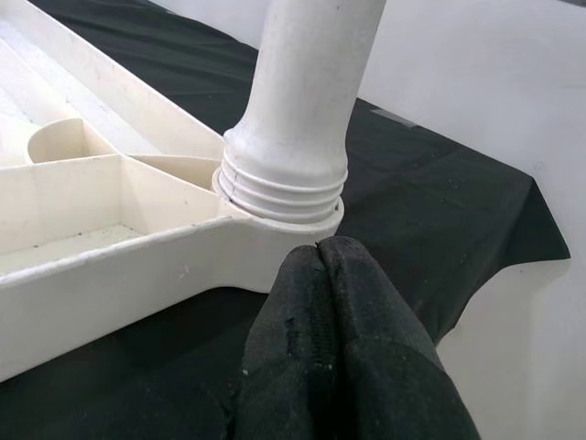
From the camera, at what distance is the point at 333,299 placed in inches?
2.81

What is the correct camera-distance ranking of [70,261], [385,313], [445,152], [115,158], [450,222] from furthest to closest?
[445,152] → [450,222] → [115,158] → [70,261] → [385,313]

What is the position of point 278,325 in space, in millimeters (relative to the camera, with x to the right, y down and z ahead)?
(-3, 19, 65)

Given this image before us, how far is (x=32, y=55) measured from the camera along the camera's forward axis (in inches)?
14.04

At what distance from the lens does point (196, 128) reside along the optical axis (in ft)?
0.793

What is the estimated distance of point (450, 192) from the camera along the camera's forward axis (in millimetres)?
381

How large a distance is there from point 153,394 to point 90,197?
0.356ft

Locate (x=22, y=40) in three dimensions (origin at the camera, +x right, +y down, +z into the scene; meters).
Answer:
(-0.279, -0.181, 0.382)

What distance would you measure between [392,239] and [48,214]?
8.34 inches

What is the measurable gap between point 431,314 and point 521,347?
42.1 cm

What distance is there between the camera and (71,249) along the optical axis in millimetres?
191

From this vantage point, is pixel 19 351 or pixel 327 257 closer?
pixel 327 257

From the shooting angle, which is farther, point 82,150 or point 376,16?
point 82,150

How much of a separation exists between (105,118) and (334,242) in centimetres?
27.0

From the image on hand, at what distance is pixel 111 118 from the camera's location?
29.6cm

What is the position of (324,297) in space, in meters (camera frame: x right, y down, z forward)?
(0.006, 0.015, 0.072)

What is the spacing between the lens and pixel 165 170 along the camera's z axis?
0.204m

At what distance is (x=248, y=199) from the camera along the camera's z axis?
0.174m

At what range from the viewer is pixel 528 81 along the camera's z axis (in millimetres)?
459

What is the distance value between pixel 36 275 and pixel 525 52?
1.775ft

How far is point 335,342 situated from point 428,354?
0.049 feet

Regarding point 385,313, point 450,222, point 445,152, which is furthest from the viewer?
point 445,152

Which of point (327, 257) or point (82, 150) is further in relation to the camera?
point (82, 150)
